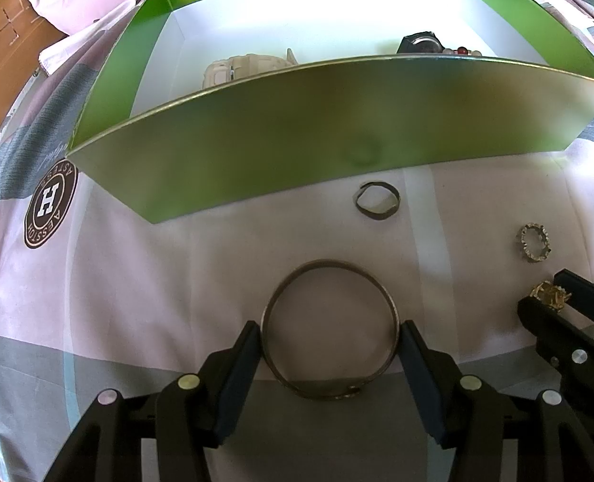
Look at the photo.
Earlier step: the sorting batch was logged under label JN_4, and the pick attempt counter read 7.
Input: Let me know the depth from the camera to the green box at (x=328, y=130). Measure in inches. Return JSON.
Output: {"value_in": 4.2}
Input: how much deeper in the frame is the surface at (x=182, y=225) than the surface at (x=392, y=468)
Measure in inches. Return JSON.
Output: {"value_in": 2.1}
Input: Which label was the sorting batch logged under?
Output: The sorting batch was logged under label JN_4.
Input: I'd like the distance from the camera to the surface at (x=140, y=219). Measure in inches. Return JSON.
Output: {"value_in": 6.0}
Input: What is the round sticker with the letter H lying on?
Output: The round sticker with the letter H is on the striped cloth.
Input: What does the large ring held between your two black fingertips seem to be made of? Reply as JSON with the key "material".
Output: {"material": "metal"}
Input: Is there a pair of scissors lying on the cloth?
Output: No, there are no scissors on the cloth.
